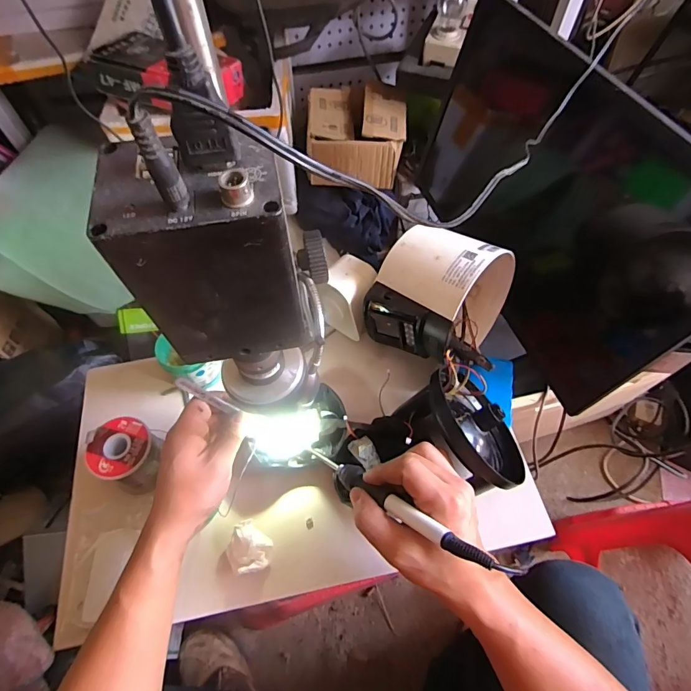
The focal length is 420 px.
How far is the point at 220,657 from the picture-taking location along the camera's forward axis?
0.719 m

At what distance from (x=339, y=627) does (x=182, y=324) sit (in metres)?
0.794

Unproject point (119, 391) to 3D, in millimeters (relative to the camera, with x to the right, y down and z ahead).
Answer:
(-275, 56, 507)

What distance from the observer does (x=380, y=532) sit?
0.318m

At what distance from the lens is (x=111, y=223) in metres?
0.139

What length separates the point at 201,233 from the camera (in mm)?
142

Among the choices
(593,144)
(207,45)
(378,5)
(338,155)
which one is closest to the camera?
(207,45)

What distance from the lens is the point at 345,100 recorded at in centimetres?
94.4

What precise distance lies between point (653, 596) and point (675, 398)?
392 mm

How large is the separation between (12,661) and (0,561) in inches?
10.60

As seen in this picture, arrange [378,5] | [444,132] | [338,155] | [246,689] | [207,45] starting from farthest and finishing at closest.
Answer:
1. [378,5]
2. [444,132]
3. [338,155]
4. [246,689]
5. [207,45]

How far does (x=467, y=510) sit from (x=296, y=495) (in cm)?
20.4

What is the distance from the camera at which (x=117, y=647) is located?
31.8 cm

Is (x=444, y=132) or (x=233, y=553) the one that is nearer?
(x=233, y=553)

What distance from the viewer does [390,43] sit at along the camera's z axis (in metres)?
1.171

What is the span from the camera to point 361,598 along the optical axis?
79.8 centimetres

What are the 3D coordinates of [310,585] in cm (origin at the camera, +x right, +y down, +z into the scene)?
(-3.5, 23.9, 41.4)

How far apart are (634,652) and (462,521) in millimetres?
233

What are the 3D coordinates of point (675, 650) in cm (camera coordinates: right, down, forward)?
(57.8, 53.5, 73.1)

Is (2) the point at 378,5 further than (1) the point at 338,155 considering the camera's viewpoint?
Yes

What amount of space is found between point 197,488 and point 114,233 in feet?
0.917

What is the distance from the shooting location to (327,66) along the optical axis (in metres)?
1.225
